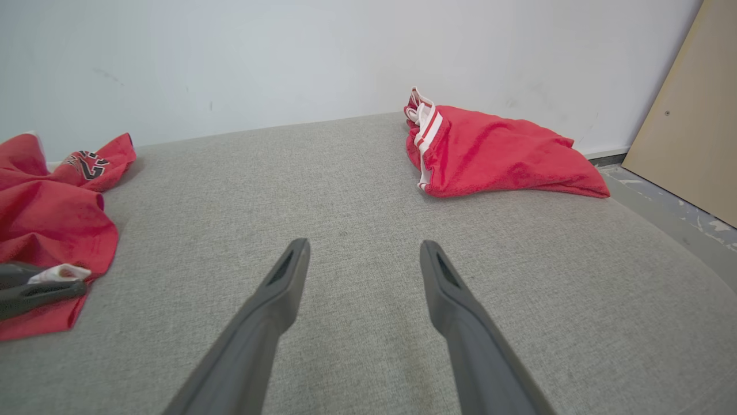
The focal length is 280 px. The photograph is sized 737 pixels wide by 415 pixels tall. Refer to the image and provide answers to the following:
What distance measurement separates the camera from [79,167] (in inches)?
10.23

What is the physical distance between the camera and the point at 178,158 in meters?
0.318

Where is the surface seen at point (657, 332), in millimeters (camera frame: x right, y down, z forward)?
(173, 75, 160)

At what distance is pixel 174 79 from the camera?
0.518m

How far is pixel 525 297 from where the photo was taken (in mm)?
178

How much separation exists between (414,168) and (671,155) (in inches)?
42.01

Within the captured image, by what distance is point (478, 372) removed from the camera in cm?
6.4

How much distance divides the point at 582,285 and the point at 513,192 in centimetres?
10.1

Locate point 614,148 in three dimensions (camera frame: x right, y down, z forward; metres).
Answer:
(0.824, -0.191, 0.921)

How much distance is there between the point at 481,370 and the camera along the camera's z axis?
6.4 cm

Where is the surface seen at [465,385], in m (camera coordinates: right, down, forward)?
(0.024, 0.043, 0.067)

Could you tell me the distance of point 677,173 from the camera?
2.756 feet

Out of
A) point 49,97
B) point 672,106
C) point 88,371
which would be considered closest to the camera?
point 88,371

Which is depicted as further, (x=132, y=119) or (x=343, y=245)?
(x=132, y=119)

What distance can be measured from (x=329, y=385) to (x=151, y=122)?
623 mm

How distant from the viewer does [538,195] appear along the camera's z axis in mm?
259

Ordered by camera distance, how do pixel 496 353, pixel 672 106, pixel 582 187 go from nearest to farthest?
pixel 496 353 < pixel 582 187 < pixel 672 106

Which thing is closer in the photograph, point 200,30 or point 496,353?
point 496,353

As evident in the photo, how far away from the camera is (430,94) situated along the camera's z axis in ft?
2.149

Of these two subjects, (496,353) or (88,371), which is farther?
(88,371)

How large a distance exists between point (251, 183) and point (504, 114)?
701 millimetres

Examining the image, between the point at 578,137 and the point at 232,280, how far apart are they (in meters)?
1.025

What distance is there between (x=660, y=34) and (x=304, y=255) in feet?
3.695
